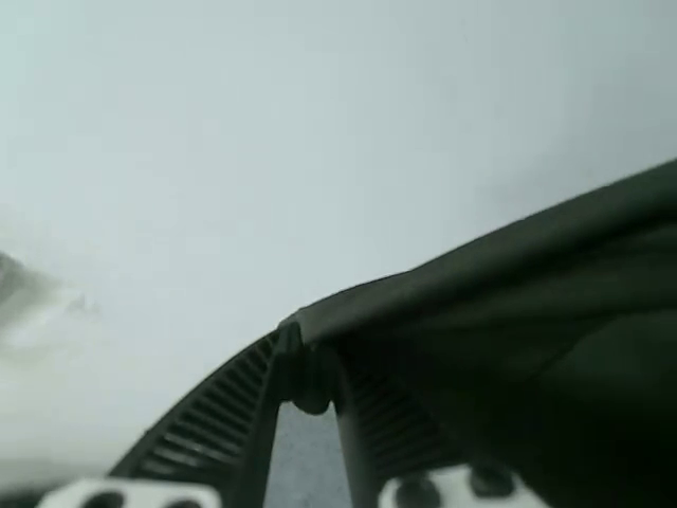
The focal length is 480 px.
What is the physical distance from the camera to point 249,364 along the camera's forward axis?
11.3cm

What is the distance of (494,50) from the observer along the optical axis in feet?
1.099

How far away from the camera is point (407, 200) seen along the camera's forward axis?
39.3 centimetres

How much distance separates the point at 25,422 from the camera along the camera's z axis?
46.9cm

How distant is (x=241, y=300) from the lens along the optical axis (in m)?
0.446

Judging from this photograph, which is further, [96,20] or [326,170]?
[326,170]

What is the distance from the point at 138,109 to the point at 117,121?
0.056 ft

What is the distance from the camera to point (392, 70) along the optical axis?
34.8 centimetres

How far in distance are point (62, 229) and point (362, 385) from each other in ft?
1.150

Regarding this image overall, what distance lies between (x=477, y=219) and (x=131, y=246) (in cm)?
28.7

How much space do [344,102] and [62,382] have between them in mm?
362

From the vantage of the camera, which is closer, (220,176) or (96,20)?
(96,20)

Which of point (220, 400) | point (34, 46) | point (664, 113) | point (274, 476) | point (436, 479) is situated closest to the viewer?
point (436, 479)

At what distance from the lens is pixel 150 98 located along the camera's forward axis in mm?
340

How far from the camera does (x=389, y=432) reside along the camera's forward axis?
92 millimetres

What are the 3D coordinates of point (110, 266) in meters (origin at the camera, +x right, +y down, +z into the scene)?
(-0.188, 0.009, 0.398)

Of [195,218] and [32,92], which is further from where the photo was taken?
[195,218]

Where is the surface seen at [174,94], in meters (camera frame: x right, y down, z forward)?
(-0.116, -0.114, 0.341)

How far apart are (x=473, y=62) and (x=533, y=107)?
0.056 metres

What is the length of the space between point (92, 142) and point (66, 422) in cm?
29.3

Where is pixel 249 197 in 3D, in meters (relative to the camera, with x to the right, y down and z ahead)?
(-0.072, -0.048, 0.392)

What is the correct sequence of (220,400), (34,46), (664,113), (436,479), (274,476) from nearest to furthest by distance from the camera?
(436,479) < (220,400) < (34,46) < (664,113) < (274,476)

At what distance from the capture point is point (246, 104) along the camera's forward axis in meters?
0.352
